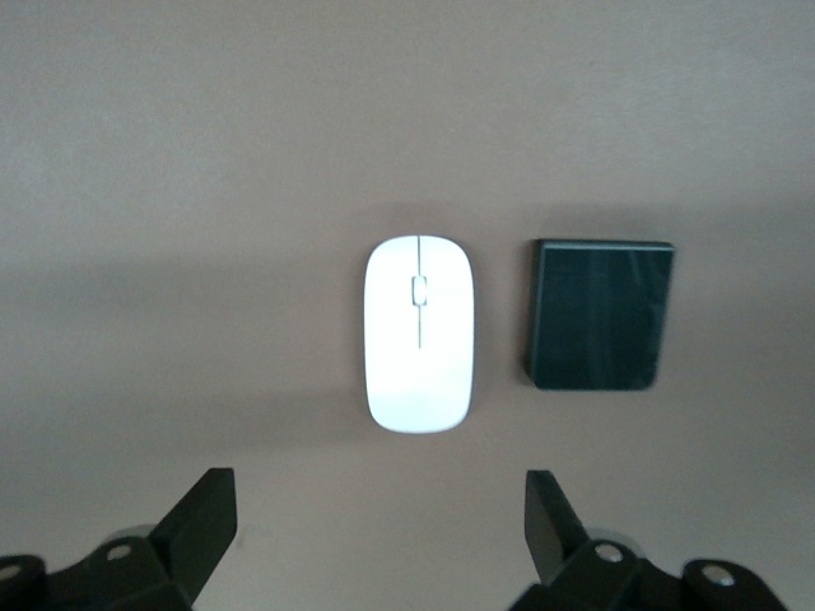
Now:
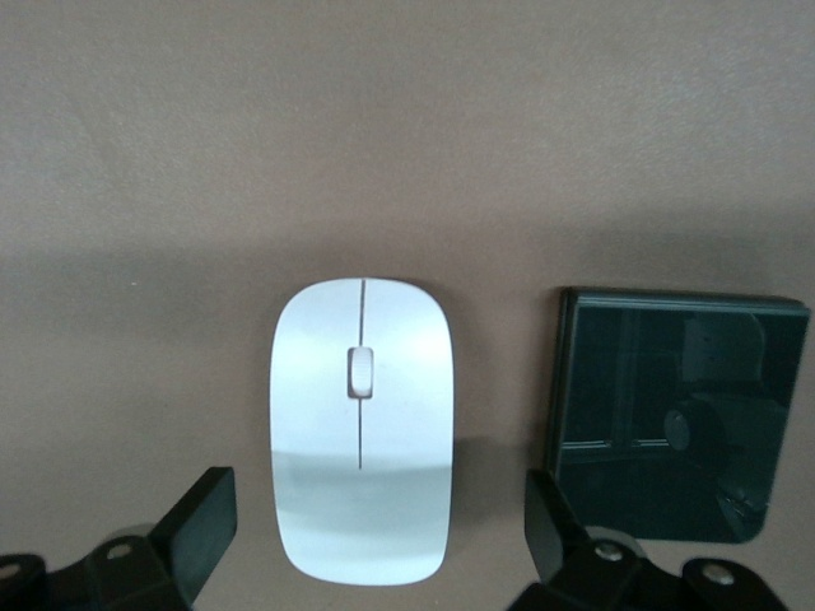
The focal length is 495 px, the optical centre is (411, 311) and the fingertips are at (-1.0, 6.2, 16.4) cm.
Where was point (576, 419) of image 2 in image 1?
[545, 317]
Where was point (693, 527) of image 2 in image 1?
[614, 381]
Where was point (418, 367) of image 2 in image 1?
[453, 287]
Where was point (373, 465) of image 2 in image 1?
[428, 346]
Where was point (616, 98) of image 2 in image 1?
[563, 126]
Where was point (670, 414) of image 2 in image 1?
[599, 312]
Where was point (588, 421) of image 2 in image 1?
[552, 318]
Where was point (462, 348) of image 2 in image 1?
[478, 278]
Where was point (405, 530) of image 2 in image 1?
[445, 388]
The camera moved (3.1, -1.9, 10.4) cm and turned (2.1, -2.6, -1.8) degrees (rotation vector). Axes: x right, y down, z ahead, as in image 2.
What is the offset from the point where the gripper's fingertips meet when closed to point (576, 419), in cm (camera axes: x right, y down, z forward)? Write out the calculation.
Same point in image 1: (545, 317)
Lens distortion: small
Corrected for the turn = (545, 317) rotated by (-2.1, 2.6, 1.8) degrees = (569, 340)
Parallax in y = 340 − 419 = -79 px
Pixels from centre = 340 − 311 = 29 px
Depth = (focal length × move down − pixels from centre × move ahead) / parallax = (495 × (-1.9) − 29 × 10.4) / (-79) = (-940.5 − 301.6) / (-79) = -1242.1 / (-79) = 15.7 cm
Right of the camera = (x − centre x) × depth / focal length = (576 − 411) × 15.7 / 495 = 5.2 cm
Down from the camera = (y − centre y) × depth / focal length = (419 − 311) × 15.7 / 495 = 3.4 cm
Offset = (right, down, depth) − fingertips = (5.2, 3.4, 15.7) − (-1.0, 6.2, 16.4) = (6.2, -2.8, -0.7) cm
Would closing now pinch that exact spot? no
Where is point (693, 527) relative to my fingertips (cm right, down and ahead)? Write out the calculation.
Same point in image 1: (614, 381)
Lens distortion: small
Corrected for the turn = (614, 381) rotated by (-2.1, 2.6, 1.8) degrees = (639, 408)
Parallax in y = 408 − 527 = -119 px
Pixels from centre = 408 − 311 = 97 px
Depth = (focal length × move down − pixels from centre × move ahead) / parallax = (495 × (-1.9) − 97 × 10.4) / (-119) = (-940.5 − 1008.8) / (-119) = -1949.3 / (-119) = 16.4 cm
Right of the camera ≈ 9.5 cm
Down from the camera ≈ 7.3 cm
Offset = (right, down, depth) − fingertips = (9.5, 7.3, 16.4) − (-1.0, 6.2, 16.4) = (10.5, 1.1, 0.0) cm
Would closing now pinch that exact spot? no
